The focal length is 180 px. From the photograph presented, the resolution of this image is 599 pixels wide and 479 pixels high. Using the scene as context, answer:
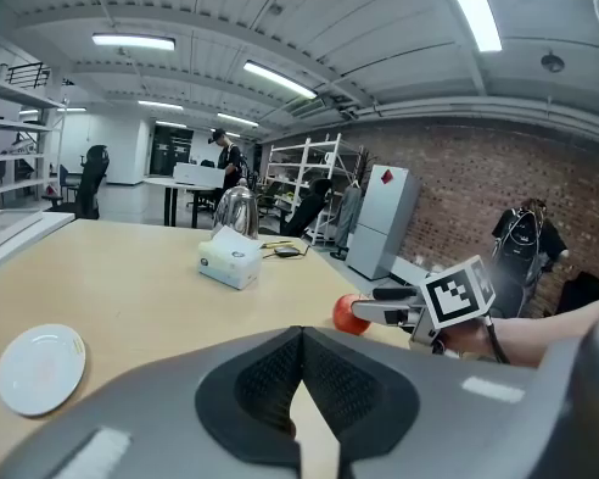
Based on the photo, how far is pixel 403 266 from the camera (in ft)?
8.061

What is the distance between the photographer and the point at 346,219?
2.638m

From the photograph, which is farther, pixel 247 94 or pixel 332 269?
pixel 247 94

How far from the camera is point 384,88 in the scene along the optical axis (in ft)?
7.273

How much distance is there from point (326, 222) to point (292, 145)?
2.854 metres

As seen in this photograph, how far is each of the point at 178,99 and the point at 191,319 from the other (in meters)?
5.936

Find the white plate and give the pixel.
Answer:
[42,368]

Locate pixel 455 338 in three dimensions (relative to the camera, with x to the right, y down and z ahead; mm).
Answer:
(206, 130, 181)

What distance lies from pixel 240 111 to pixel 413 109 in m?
4.224

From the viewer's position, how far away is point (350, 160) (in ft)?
10.814

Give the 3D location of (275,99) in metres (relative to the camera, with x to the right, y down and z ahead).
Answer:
(-0.532, -3.148, 3.507)

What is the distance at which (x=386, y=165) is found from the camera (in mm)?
2680

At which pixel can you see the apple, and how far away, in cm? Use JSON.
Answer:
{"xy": [347, 315], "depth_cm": 30.4}

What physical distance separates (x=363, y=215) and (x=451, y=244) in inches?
47.45

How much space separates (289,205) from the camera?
14.338 ft

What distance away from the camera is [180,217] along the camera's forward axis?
3.002 m

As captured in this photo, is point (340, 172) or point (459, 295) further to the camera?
point (340, 172)

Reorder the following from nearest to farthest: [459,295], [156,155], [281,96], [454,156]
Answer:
1. [459,295]
2. [454,156]
3. [281,96]
4. [156,155]

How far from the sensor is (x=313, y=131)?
4146mm
